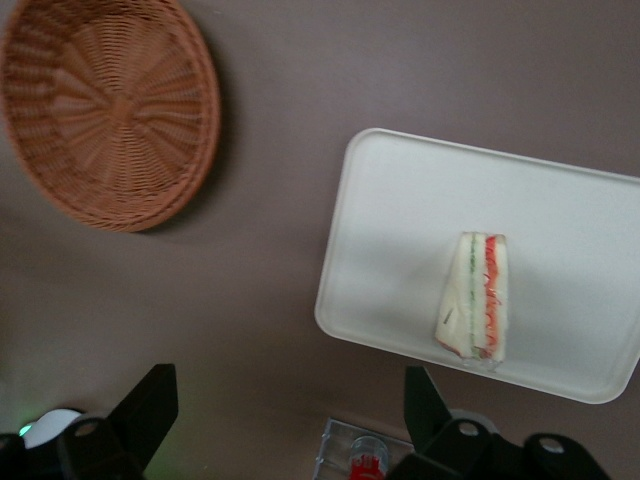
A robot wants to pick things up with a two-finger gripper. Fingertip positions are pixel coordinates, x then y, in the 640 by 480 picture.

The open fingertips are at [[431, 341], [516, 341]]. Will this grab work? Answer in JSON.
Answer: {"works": true}

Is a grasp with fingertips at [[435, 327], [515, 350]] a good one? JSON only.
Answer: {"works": true}

